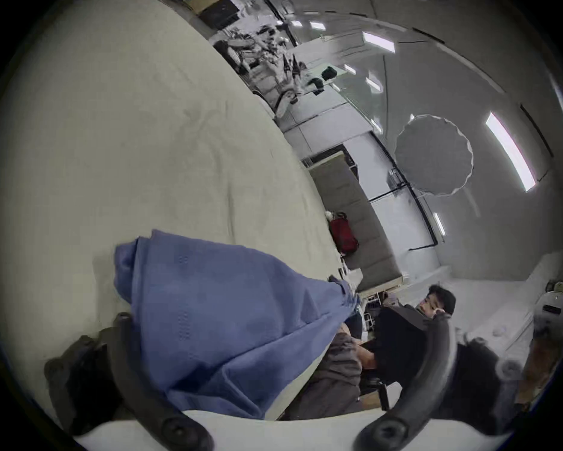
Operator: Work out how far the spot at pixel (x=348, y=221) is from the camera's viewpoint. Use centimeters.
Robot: 120.1
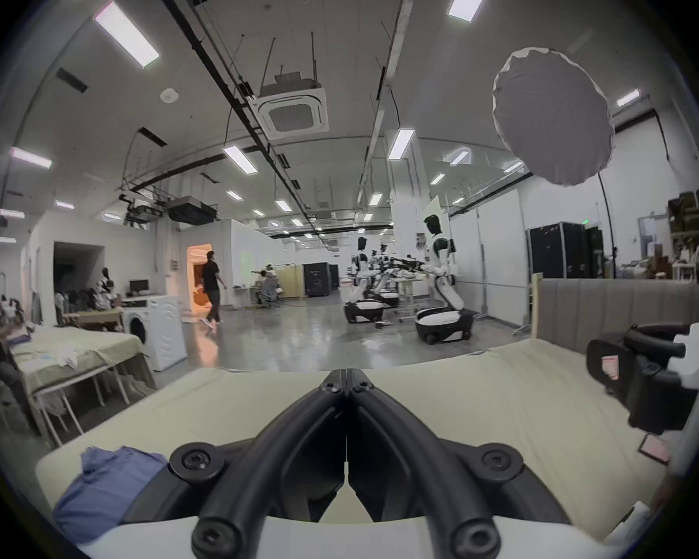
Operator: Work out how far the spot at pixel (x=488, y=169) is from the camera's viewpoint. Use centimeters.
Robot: 686.1
